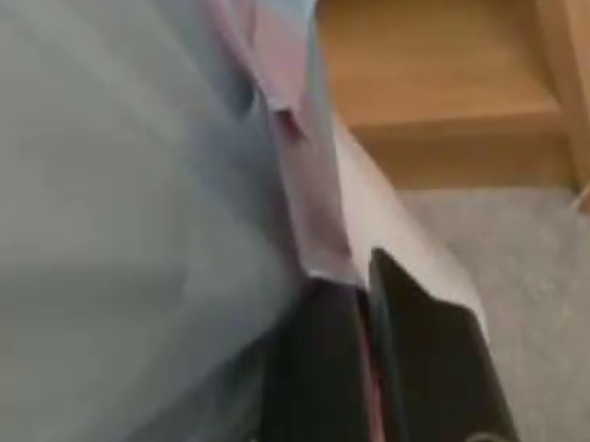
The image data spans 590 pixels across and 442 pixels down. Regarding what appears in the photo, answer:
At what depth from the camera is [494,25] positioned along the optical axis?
1.349 feet

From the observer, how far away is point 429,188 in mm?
471

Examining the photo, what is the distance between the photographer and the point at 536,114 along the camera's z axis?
0.38 meters

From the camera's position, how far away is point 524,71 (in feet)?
1.28

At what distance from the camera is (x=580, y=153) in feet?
1.28

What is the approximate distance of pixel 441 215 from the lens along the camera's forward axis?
0.46 meters

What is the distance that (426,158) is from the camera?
1.502ft

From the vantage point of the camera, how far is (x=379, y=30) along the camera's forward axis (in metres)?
0.46

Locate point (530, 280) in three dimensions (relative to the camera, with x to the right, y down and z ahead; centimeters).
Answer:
(13.6, 2.6, 41.6)

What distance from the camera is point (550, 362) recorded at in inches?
15.40
